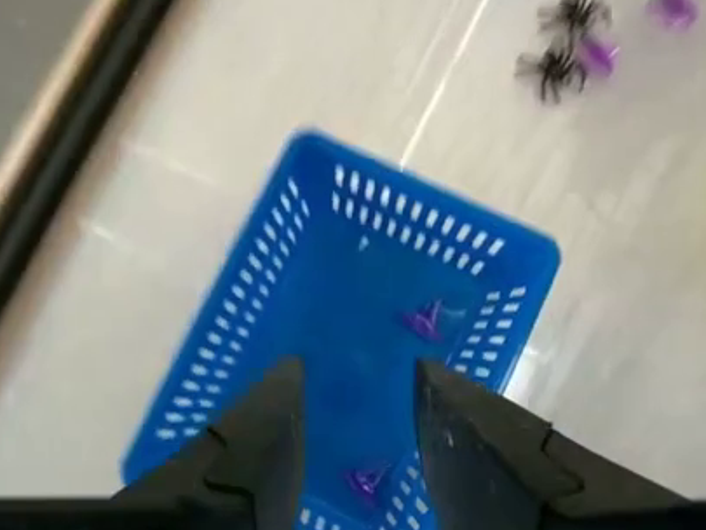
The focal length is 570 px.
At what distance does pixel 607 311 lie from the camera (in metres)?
0.271

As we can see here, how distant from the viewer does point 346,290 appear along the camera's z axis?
26.8cm

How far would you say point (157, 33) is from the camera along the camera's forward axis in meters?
0.296

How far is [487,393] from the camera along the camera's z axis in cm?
8.9

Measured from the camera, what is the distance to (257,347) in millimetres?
260

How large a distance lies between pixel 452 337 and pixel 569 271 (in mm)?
64

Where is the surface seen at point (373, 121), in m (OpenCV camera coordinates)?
(0.010, -0.072, 0.288)

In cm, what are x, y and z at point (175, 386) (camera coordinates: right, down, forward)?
(-6.8, 4.6, 20.8)

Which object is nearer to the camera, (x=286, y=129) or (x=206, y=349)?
(x=206, y=349)

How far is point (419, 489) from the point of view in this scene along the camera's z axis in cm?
22.3

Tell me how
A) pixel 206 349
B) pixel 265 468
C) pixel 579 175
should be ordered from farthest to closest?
pixel 579 175 → pixel 206 349 → pixel 265 468

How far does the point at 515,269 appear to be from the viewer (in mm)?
236

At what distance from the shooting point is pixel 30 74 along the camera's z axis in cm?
111.1

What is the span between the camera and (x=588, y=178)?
0.283 metres

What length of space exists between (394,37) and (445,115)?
5.0 cm

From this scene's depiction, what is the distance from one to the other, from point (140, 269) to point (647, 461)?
25.2 centimetres

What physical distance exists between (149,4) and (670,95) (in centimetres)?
26.6

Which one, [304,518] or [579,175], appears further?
[579,175]

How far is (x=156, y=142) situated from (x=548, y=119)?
0.197m

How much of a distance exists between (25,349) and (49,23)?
1130mm

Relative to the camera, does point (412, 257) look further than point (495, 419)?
Yes

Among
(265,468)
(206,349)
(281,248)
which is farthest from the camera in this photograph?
(281,248)

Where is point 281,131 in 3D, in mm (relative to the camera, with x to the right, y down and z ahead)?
(-37, -67, 286)
